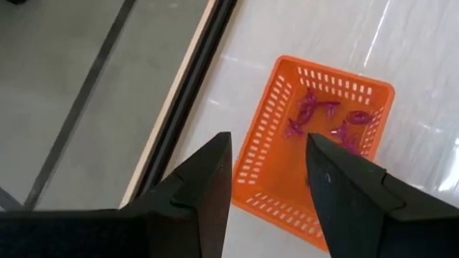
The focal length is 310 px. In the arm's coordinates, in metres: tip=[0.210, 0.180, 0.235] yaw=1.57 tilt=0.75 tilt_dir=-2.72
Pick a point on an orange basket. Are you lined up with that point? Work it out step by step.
Orange basket: at (272, 195)
Spot straight below the gripper: (336, 180)
Gap right in the picture ~ -0.067 m
Gap up in the picture ~ -0.014 m
Picture right, in the arm's axes = (cos(yaw), sin(yaw)) = (cos(1.57), sin(1.57)) = (0.001, 1.000)
Picture up, in the arm's axes = (-sin(yaw), cos(yaw)) = (-1.000, 0.001)
Move = gap right * picture right + gap up * picture up = -0.067 * (0.001, 1.000) + (-0.014) * (-1.000, 0.001) = (0.014, -0.067) m
Target = tip + move = (0.210, 0.180) + (0.014, -0.067) = (0.224, 0.113) m
Length of the move = sqrt(0.014**2 + (-0.067)**2) = 0.068 m
Lined up (within 0.02 m)? 0.068 >= 0.02, so no
